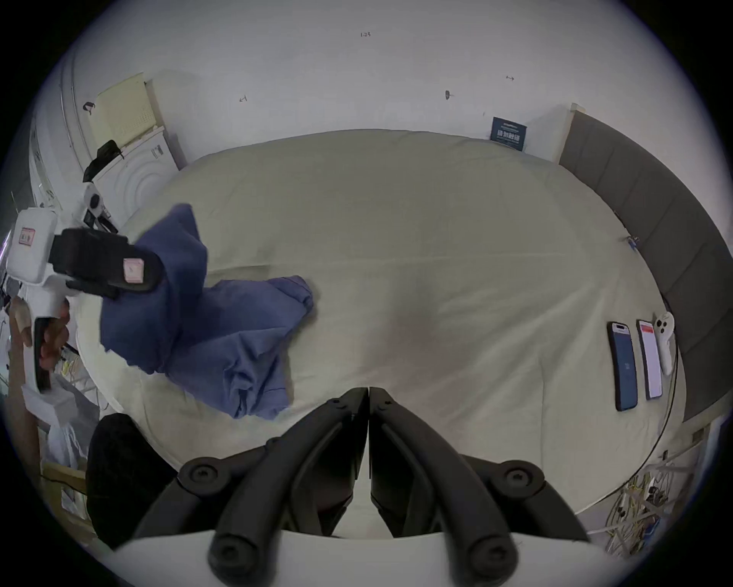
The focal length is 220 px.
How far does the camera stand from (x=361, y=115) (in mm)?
761

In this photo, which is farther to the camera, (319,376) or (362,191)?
(362,191)

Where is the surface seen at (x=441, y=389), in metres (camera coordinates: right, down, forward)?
(0.076, 0.096, 0.198)

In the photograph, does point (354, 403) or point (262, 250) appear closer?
point (354, 403)

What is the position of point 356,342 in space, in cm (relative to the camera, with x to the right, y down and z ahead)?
(-1.2, 5.3, 23.3)

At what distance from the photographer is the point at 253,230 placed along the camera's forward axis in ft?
1.17

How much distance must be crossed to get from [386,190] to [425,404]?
381 mm

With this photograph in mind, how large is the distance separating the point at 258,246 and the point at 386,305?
9.29 inches

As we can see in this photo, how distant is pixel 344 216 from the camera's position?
0.36 meters

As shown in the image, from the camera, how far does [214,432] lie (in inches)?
6.85

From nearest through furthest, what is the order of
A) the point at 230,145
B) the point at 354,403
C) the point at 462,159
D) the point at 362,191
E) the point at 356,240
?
the point at 354,403 → the point at 356,240 → the point at 362,191 → the point at 462,159 → the point at 230,145

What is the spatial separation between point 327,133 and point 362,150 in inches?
15.50

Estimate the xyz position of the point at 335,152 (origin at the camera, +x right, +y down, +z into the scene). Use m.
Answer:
(-0.095, -0.434, 0.571)

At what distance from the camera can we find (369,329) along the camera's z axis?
0.24 m

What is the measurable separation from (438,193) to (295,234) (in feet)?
0.94

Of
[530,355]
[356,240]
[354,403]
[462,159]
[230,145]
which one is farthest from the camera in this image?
[230,145]

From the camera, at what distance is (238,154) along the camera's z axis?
761mm

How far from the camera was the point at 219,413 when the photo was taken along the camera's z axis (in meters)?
0.19

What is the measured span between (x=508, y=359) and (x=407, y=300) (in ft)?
0.46

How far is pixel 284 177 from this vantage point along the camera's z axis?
0.48 metres

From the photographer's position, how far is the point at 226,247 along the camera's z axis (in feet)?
1.11

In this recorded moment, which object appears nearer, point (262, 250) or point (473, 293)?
point (473, 293)

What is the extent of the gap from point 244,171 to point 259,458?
0.78 metres
